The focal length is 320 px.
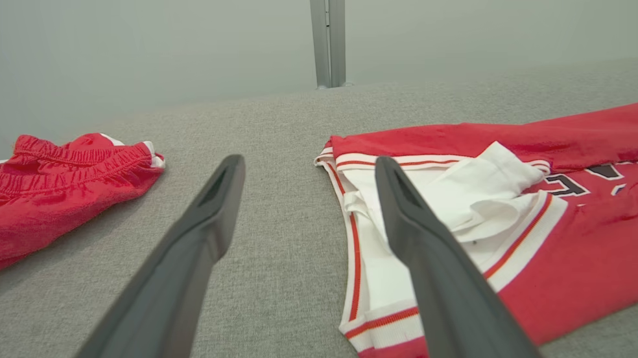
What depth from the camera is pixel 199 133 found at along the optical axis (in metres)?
0.370

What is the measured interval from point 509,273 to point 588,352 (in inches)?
2.03

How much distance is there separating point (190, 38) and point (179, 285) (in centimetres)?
73.1

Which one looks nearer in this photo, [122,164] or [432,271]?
[432,271]

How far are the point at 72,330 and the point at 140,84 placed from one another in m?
0.660

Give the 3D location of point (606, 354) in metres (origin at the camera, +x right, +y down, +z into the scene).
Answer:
(0.152, 0.093, 0.176)

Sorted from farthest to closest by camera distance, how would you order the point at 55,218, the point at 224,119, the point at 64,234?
1. the point at 224,119
2. the point at 64,234
3. the point at 55,218

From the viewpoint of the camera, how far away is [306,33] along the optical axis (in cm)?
69.4

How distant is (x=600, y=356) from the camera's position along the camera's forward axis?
176mm

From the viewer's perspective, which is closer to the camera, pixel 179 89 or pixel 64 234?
pixel 64 234

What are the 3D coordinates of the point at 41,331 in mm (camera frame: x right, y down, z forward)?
(-179, 100, 196)

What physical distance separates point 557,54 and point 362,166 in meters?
0.866

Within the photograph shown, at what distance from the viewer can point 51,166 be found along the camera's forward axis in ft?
0.843

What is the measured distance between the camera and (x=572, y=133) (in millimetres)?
267

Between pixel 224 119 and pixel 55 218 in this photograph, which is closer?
pixel 55 218

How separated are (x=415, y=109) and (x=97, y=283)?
346 mm

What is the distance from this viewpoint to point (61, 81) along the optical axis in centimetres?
67.3

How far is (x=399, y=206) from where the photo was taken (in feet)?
0.293

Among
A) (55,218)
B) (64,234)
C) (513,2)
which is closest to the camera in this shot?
(55,218)

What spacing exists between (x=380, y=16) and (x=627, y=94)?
47.6 cm

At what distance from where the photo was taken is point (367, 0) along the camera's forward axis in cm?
66.9

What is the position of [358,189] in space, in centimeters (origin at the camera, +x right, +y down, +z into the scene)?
(2.9, 0.7, 23.9)

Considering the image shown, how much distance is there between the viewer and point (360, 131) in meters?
0.338
